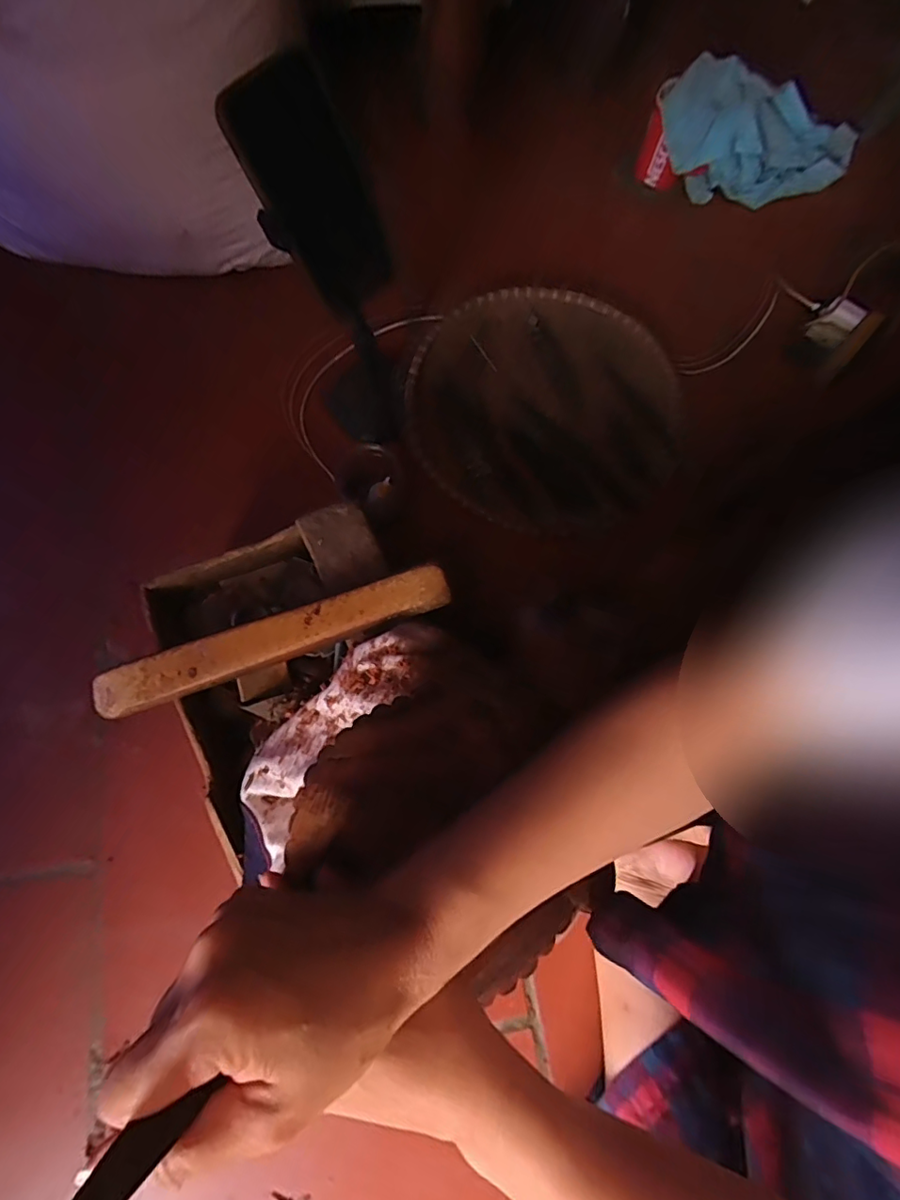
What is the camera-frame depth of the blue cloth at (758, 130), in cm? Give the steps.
Opposite edges: (662, 133), (857, 133)
Physical size parallel to the image plane ≈ 26.8 cm
Size in the image = 857 - 662 = 195 px
Focal length ≈ 530 px
Depth = focal length × physical size / size in the image = 530 × 26.8 / 195 = 72.8 cm
